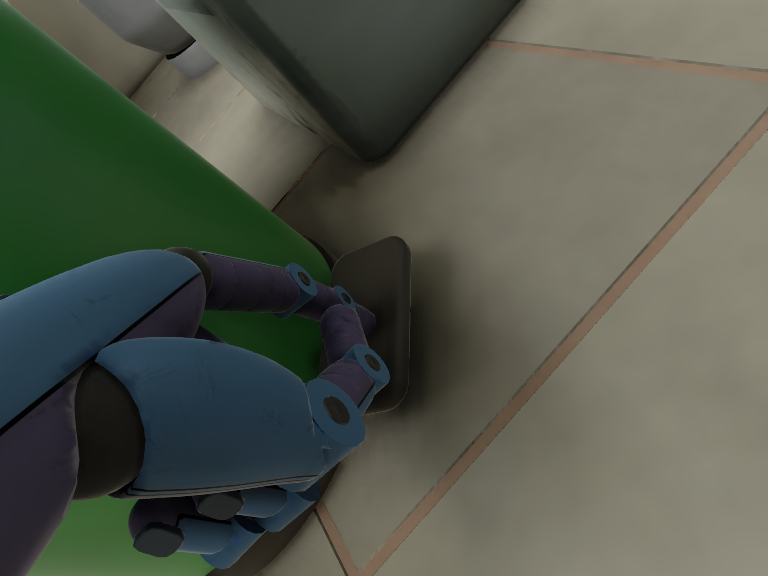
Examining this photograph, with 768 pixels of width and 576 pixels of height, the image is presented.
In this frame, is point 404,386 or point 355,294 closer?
point 404,386

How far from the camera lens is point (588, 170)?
25.6 centimetres

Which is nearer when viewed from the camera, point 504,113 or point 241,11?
point 241,11

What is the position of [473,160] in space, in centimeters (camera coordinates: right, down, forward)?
(5.8, -8.3, 31.4)

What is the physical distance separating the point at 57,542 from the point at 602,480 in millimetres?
209

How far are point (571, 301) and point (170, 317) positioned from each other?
0.595 ft

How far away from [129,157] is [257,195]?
286 mm

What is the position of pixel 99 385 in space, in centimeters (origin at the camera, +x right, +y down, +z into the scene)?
(-4.6, 1.6, 7.7)

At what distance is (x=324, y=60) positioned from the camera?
0.313 m

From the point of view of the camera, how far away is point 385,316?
230 mm

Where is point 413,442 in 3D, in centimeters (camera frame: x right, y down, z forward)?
(1.5, 7.6, 23.9)

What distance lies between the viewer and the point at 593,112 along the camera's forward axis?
27.4cm

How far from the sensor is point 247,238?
0.236 meters

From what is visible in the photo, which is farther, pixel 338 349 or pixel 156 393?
pixel 338 349

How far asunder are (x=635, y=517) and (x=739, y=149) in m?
0.165

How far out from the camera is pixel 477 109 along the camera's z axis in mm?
337

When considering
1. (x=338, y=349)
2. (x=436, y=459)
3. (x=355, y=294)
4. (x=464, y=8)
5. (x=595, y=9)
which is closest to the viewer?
(x=338, y=349)

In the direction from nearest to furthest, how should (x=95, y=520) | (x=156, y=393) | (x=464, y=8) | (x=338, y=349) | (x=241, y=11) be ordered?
(x=156, y=393)
(x=338, y=349)
(x=95, y=520)
(x=241, y=11)
(x=464, y=8)

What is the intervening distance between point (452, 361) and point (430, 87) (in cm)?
21.9

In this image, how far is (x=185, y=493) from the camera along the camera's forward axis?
9.0cm

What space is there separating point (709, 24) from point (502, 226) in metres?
0.150

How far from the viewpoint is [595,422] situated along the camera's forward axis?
19.4 centimetres

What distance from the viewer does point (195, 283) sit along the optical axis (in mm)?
117
